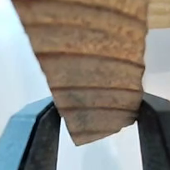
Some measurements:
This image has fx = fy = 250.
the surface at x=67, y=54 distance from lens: 6.8 centimeters
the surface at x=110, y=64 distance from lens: 7.1 centimeters
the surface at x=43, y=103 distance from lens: 8.8 centimeters
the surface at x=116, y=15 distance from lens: 6.3 centimeters
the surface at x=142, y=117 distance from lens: 8.5 centimeters
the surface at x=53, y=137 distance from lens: 8.7 centimeters
